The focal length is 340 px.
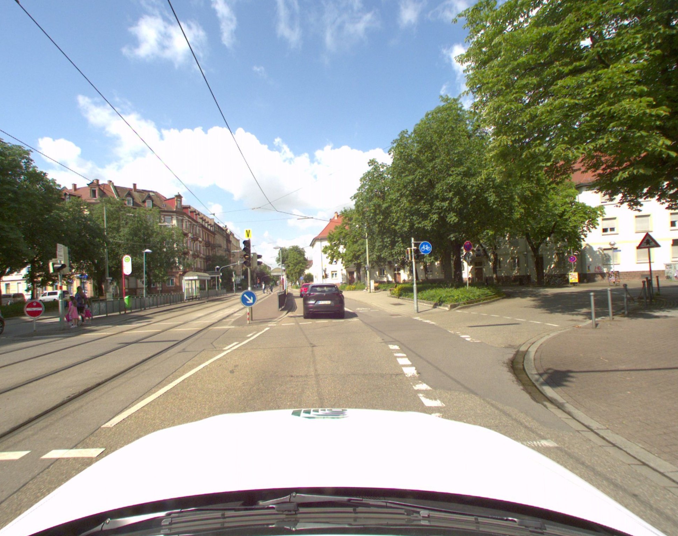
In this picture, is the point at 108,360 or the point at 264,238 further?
the point at 264,238

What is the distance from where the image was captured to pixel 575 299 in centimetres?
1869

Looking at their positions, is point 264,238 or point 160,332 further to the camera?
point 264,238

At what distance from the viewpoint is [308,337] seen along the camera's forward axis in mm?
9509

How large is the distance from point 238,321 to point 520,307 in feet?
40.9

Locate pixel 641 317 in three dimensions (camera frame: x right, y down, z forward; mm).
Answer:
(8759, 1440, 10573)

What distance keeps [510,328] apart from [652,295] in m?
10.6

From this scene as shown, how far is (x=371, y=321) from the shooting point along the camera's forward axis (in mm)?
12921

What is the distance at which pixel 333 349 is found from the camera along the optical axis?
762 cm

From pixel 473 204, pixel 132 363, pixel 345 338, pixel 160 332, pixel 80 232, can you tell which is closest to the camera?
pixel 132 363

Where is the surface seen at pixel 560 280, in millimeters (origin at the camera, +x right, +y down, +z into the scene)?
(22103, 1311, 36158)

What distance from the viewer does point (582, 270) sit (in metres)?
38.0

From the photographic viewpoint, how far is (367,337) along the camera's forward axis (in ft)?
30.1

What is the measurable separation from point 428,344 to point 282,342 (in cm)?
362

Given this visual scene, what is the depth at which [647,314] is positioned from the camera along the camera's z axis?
1110 cm

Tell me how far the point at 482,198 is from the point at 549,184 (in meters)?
8.28

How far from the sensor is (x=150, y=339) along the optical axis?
9.80 m

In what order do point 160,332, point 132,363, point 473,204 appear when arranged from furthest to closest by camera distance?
point 473,204
point 160,332
point 132,363

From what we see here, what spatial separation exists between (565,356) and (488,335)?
2.51 metres

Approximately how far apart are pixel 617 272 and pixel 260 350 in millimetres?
33291

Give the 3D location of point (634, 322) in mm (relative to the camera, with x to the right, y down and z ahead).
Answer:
(7906, 1471, 9775)

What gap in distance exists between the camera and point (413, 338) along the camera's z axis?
8.88m
